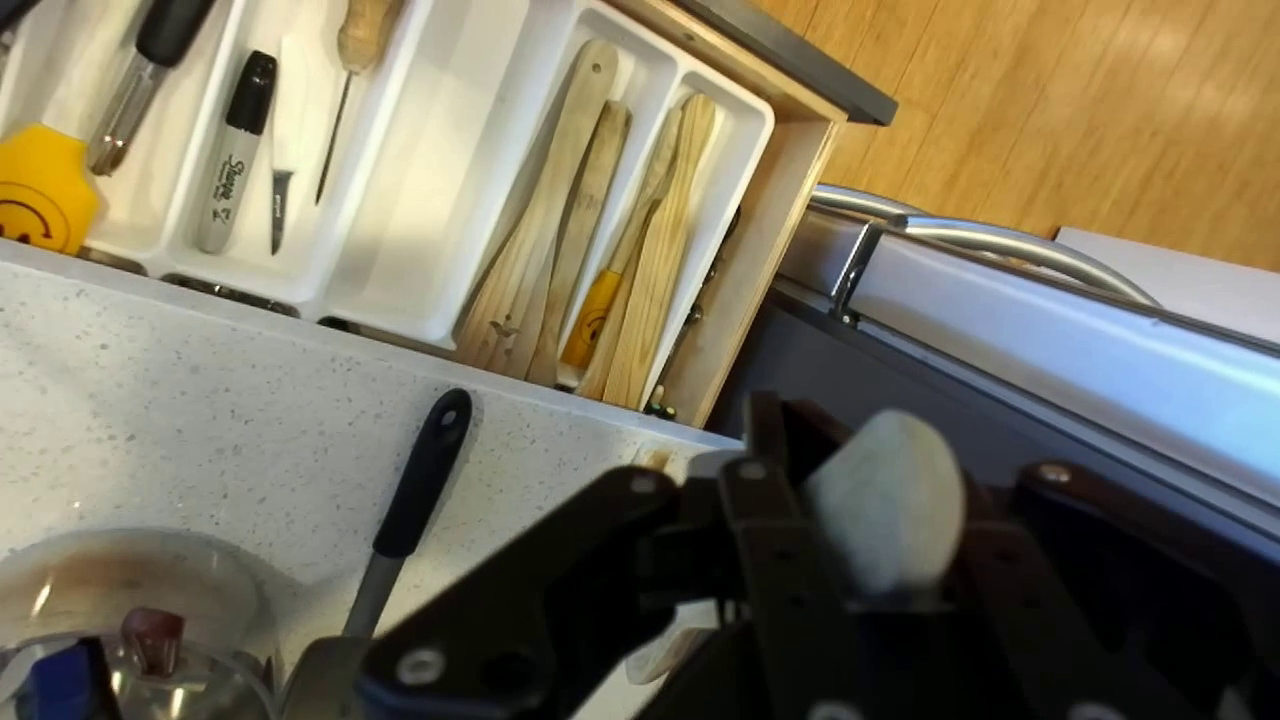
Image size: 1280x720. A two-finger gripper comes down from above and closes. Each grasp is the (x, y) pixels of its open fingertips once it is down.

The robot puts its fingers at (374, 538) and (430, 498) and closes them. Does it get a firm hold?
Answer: No

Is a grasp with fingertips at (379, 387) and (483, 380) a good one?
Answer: No

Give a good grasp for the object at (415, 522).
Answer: [[382, 473], [453, 487]]

